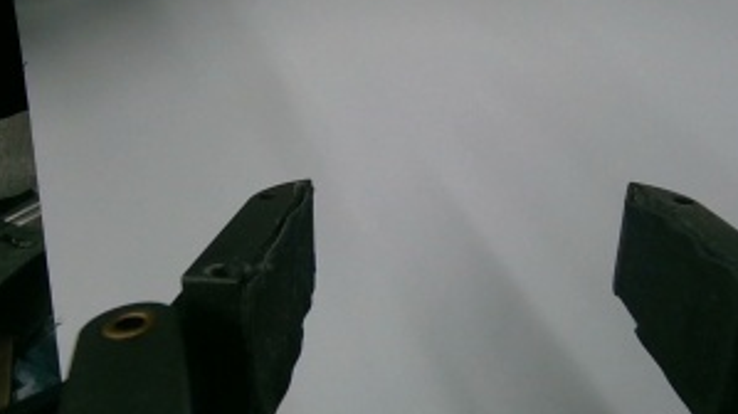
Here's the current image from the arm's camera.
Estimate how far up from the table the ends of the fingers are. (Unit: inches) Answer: ~3.2 inches
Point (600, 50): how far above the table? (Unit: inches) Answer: ~0.0 inches
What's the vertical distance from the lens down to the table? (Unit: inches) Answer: ~7.0 inches
